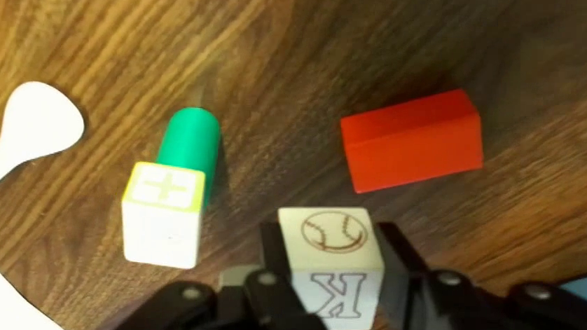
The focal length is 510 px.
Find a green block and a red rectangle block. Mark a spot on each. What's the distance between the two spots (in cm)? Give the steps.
Green block: at (191, 137), depth ≈ 24.4 cm
Red rectangle block: at (411, 142), depth ≈ 23.4 cm
Offset in the image plane ≈ 10.1 cm
Depth offset = 24.4 − 23.4 = 1.0 cm
Total distance = √(offset in the image plane² + depth offset²) = √(10.1² + 1.0²) = 10.1 cm
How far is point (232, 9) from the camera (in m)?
0.233
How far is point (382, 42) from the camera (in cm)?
23.7
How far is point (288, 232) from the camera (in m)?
0.165
